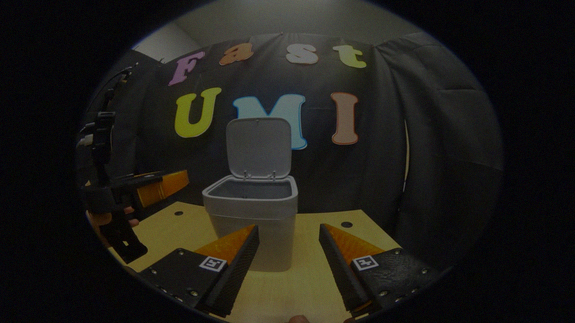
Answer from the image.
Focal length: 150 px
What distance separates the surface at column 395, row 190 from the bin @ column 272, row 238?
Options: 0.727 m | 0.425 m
0.727 m
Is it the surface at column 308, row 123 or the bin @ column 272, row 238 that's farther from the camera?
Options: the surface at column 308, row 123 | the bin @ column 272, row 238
the surface at column 308, row 123
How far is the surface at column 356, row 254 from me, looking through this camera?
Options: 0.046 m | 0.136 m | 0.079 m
0.079 m
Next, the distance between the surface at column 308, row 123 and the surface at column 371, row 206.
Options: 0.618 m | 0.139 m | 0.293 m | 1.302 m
0.618 m
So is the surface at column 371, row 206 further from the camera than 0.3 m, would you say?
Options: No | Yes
Yes
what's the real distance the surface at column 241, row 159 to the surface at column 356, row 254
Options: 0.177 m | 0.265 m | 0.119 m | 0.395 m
0.395 m
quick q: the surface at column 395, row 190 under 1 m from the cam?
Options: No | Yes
Yes
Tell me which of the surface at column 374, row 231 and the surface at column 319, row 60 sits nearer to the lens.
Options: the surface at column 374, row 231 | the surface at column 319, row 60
the surface at column 374, row 231
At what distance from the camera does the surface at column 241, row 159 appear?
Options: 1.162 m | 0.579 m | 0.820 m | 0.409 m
0.409 m
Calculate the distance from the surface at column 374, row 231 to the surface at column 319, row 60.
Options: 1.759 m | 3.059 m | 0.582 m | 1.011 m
1.011 m
